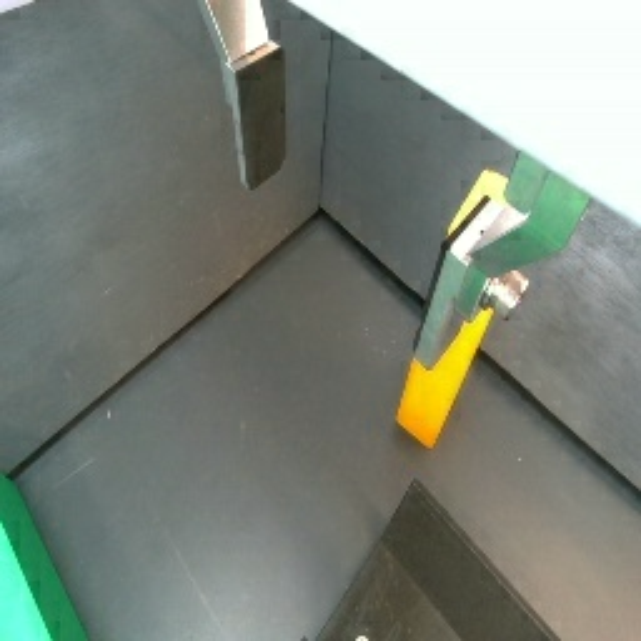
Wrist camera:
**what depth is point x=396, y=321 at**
It's about 35.5 cm away.

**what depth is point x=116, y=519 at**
It's about 27.2 cm away.

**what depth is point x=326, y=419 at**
It's about 30.9 cm away.

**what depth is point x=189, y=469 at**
It's about 28.9 cm away.

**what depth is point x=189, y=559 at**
It's about 26.1 cm away.

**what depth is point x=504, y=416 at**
It's about 31.1 cm away.

